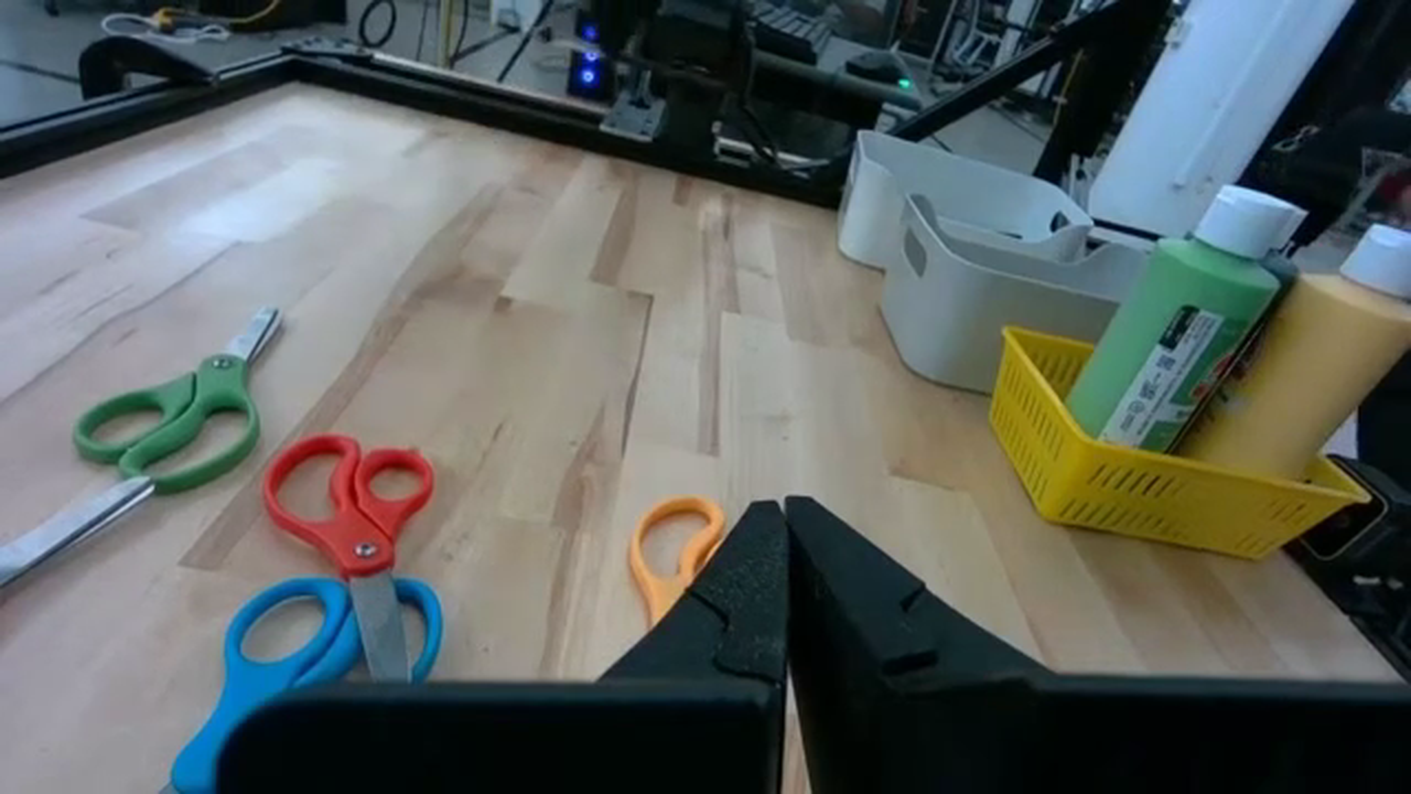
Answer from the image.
Operator: Does the green bottle fit in 11 cm of space side to side?
Robot: Yep
